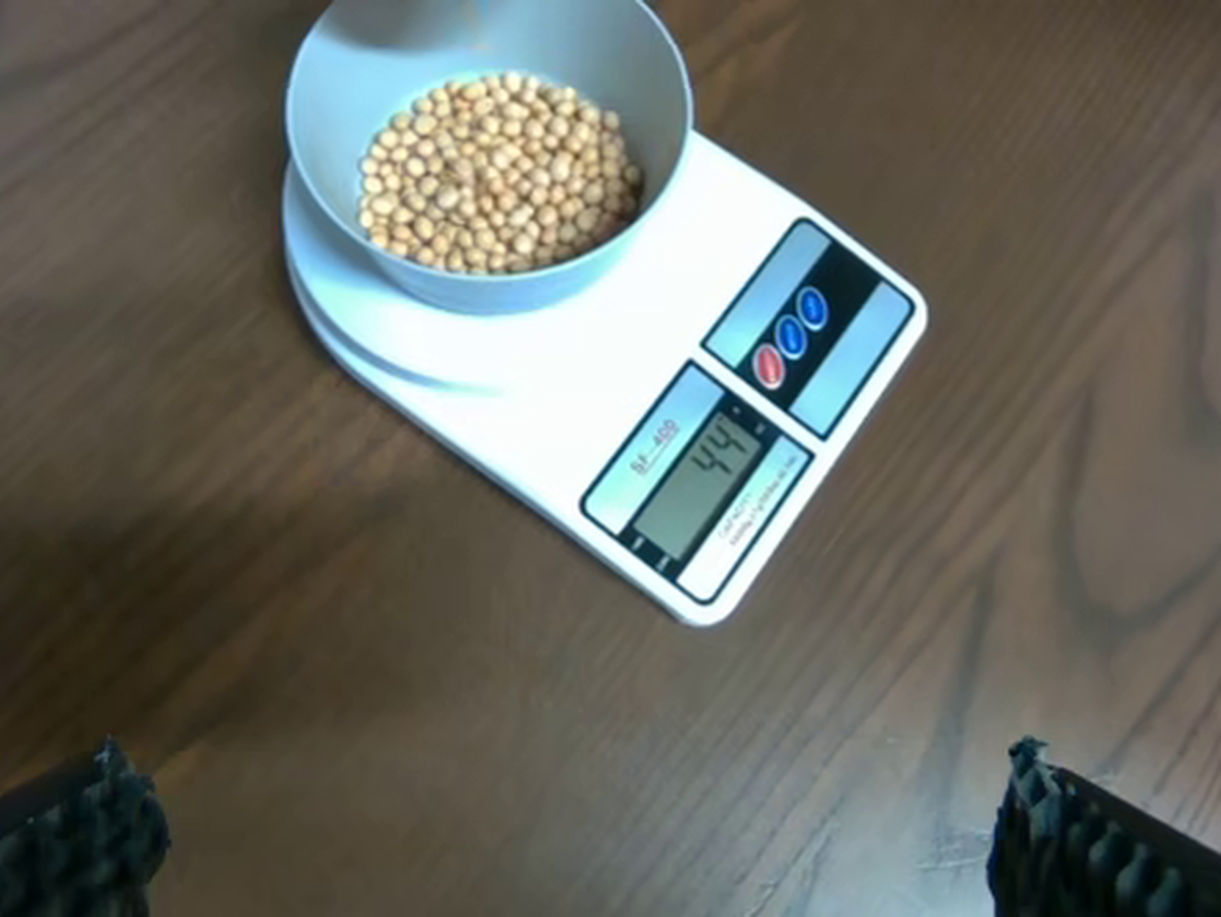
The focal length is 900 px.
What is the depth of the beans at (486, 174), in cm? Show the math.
Actual size ≈ 9.3 cm
Edge pixels: (363, 174), (642, 174)
Apparent size = 642 − 363 = 279 px
Distance = focal length × actual size / apparent size = 900 × 9.3 / 279 = 30.0 cm
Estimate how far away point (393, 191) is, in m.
0.30
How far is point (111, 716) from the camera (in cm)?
29.1
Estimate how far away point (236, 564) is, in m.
0.31
